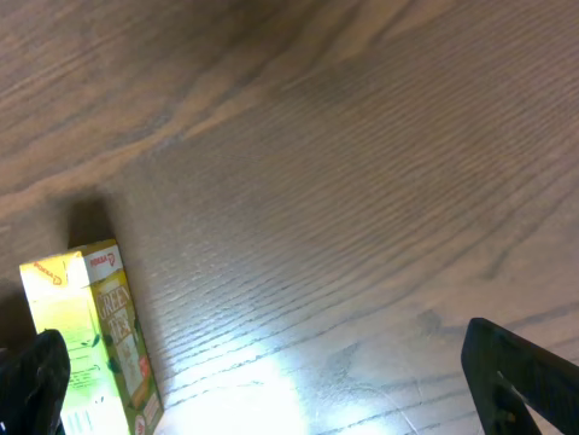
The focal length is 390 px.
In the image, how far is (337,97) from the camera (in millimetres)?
269

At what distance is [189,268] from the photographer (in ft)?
0.886

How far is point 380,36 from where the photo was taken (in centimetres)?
26.8

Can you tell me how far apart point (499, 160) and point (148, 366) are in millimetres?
281

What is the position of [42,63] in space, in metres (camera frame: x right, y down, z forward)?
(-0.172, -0.107, 0.257)

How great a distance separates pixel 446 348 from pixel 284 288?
0.122m

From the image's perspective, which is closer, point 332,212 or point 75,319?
point 75,319

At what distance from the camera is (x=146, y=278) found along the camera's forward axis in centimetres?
26.9

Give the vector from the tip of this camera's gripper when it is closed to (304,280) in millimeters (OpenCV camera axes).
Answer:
(18, 10, 180)

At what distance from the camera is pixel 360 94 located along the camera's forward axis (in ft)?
0.883

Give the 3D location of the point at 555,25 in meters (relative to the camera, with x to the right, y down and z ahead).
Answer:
(0.176, -0.127, 0.273)

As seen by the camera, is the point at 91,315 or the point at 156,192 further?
the point at 156,192

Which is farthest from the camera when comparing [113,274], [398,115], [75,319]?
[398,115]

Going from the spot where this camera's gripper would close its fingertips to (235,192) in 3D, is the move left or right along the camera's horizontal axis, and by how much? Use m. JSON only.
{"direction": "left", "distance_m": 0.029}

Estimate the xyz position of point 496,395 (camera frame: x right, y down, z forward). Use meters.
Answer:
(0.044, 0.038, 0.088)

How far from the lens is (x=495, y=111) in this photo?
0.275m

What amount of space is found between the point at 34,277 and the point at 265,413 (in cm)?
18.0

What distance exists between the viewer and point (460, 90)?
0.894 ft

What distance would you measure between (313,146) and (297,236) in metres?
0.062

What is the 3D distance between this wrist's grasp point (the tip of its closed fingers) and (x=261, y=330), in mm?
187

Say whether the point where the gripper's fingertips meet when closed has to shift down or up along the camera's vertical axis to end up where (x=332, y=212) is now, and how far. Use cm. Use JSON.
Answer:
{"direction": "up", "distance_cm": 3.8}

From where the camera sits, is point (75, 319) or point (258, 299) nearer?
point (75, 319)

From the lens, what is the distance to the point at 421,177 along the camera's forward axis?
0.901ft

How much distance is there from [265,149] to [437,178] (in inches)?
4.66

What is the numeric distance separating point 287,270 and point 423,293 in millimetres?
96

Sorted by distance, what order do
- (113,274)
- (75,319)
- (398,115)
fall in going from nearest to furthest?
(75,319)
(113,274)
(398,115)

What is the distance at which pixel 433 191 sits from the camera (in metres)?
0.276
